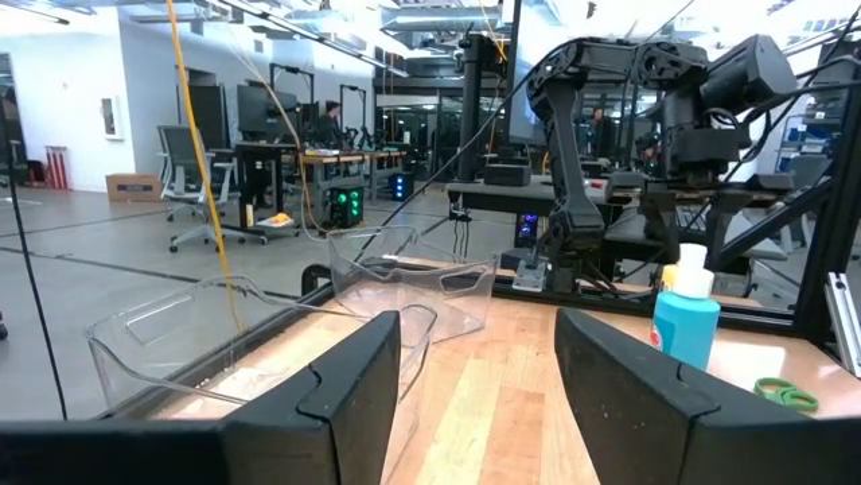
The camera sees the light blue bottle at a depth of 37.2 centimeters.
In the photo, the light blue bottle is found to the right of the gripper.
